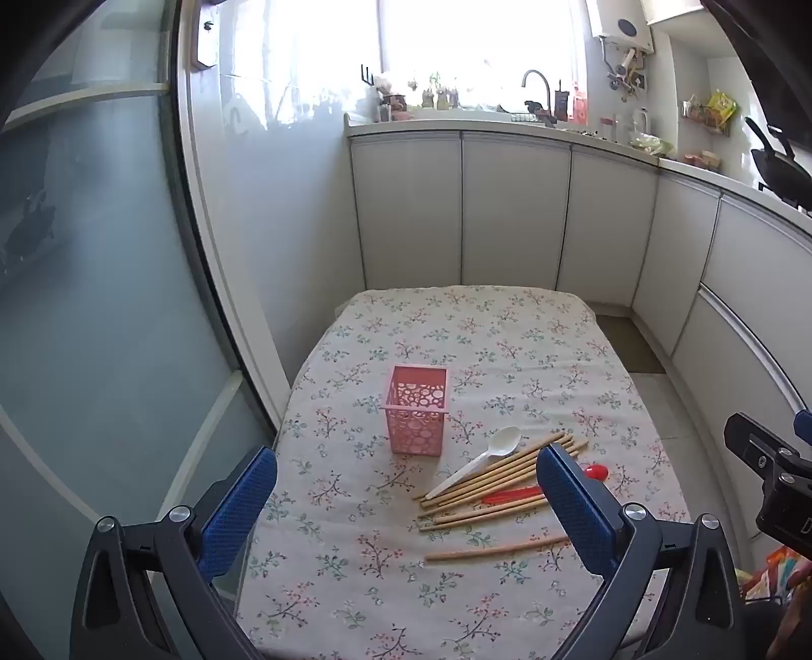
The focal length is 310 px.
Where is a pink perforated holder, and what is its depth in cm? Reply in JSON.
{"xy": [415, 408], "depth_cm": 34.9}
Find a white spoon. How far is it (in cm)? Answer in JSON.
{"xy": [503, 440], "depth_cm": 41.4}
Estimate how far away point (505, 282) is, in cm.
121.0
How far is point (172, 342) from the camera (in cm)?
25.9
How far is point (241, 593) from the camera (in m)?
0.25
